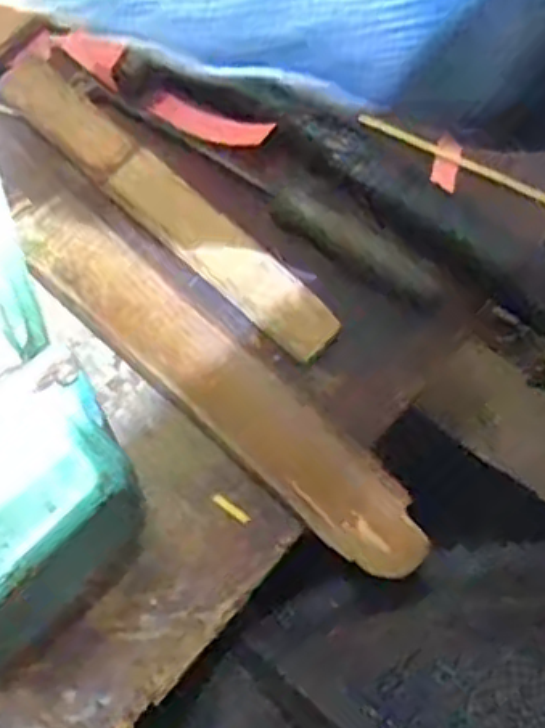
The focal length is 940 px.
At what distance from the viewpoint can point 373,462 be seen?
48.8cm

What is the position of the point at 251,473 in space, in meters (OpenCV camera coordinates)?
(-0.011, 0.057, 0.485)

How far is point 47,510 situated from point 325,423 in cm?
22.7

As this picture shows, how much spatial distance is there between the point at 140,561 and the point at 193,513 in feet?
0.124

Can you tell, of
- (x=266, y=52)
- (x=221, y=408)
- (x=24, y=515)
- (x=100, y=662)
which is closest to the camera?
(x=266, y=52)

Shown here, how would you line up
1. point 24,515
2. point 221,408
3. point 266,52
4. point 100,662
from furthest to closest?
point 221,408 → point 100,662 → point 24,515 → point 266,52

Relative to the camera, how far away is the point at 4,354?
32.0cm

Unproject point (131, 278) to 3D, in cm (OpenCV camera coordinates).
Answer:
(-7.9, -4.6, 52.7)

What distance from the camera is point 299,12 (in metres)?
0.198

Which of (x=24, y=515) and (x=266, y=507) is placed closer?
(x=24, y=515)

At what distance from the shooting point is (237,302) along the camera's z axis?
20.73 inches

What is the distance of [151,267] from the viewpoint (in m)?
0.531

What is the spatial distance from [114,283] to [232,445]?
0.375 ft

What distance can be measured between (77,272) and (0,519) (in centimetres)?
25.7

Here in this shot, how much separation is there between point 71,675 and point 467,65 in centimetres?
35.2

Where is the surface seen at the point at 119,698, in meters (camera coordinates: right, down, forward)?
(-0.075, 0.163, 0.440)

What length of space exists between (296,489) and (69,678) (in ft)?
0.488

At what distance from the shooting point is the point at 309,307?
1.706ft

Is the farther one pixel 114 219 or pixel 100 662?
pixel 114 219

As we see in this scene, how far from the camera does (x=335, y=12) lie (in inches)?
7.73

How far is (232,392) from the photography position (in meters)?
0.497

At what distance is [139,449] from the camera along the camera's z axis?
49.5 centimetres
